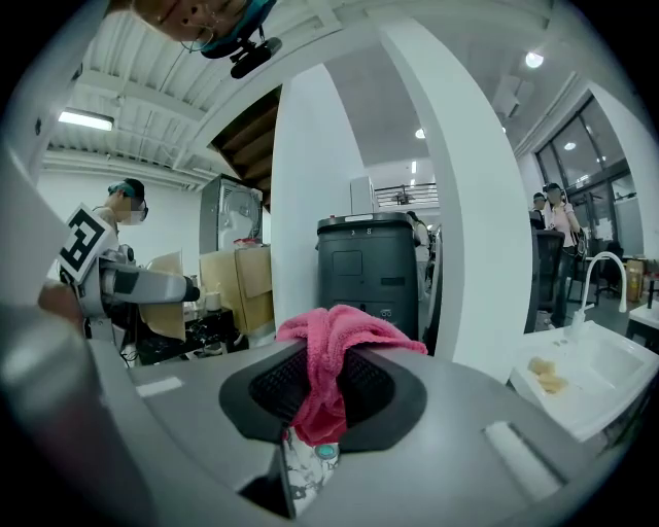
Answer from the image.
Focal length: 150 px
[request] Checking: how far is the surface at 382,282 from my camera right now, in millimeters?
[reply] 721 millimeters
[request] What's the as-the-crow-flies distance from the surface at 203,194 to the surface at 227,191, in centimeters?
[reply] 40.7 centimeters
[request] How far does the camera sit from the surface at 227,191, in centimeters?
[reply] 133.3 centimeters
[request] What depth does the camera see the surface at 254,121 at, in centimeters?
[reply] 130.0 centimeters
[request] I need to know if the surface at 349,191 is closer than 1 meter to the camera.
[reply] No
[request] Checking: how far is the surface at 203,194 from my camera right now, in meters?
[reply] 1.405 meters
